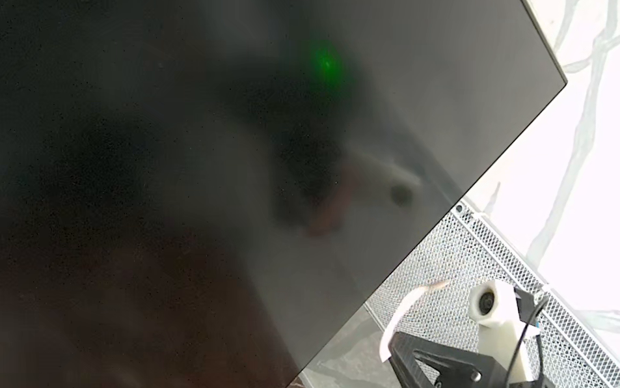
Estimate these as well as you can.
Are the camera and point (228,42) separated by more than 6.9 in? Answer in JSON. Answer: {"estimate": false}
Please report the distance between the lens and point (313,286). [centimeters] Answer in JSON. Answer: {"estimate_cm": 29}
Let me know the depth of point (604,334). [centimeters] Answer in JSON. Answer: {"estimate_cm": 51}
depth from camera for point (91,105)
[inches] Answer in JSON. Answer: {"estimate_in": 5}
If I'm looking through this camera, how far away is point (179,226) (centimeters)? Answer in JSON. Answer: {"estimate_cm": 18}
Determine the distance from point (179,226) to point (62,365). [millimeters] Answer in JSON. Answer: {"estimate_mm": 85}
